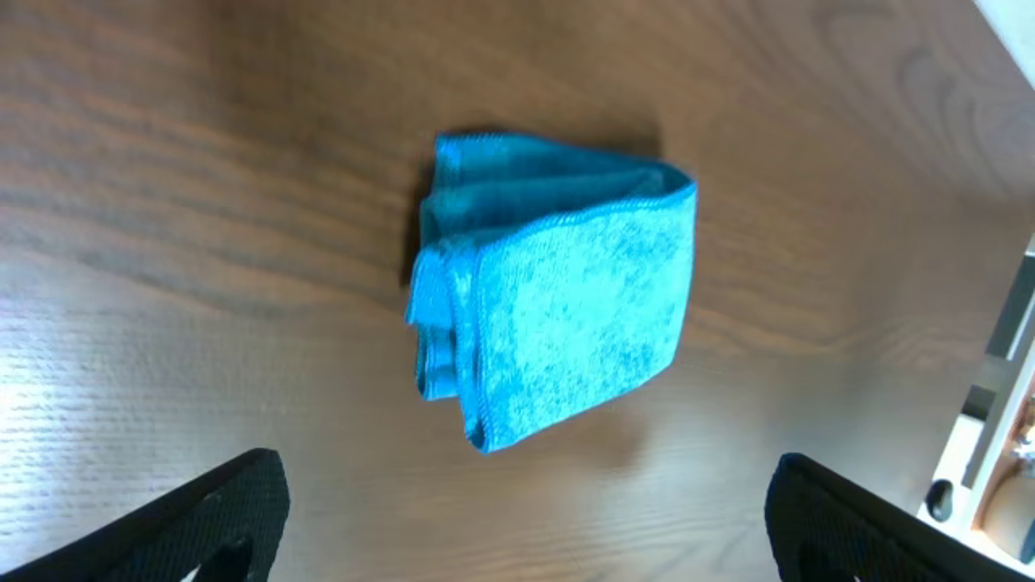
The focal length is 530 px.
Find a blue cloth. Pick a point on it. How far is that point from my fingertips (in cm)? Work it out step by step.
Where the fingertips would meet: at (516, 477), depth ≈ 9.5 cm
Blue cloth: at (555, 265), depth ≈ 22.7 cm
Ahead = object depth - fingertip depth = 22.7 - 9.5 = 13.2 cm
Right of the fingertips ≈ 1.5 cm
Down from the fingertips ≈ -4.5 cm
Straight-line distance = √(ahead² + right² + down²) = √(13.2² + 1.5² + (-4.5)²) = 14.0 cm
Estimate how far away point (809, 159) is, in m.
0.40
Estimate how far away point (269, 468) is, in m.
0.09
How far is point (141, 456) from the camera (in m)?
0.20
